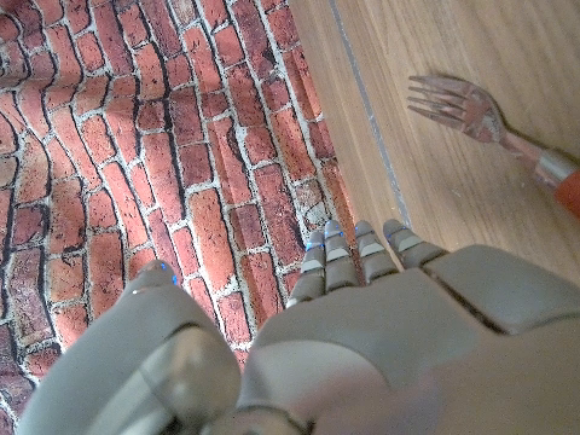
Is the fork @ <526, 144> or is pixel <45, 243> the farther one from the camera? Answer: I'd go with pixel <45, 243>.
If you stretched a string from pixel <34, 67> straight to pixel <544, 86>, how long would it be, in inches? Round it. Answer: I get 42 in.
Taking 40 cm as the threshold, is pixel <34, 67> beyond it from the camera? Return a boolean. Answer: true
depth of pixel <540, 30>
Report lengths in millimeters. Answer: I'd estimate 103 mm.
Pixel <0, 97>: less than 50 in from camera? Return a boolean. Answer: true
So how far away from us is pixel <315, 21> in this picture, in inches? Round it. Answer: It's about 17 in away.
